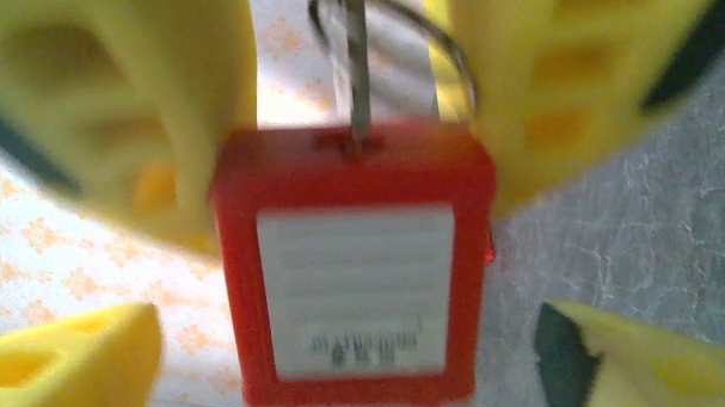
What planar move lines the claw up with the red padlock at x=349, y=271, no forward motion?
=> 0.0 inches right and 1.1 inches up.
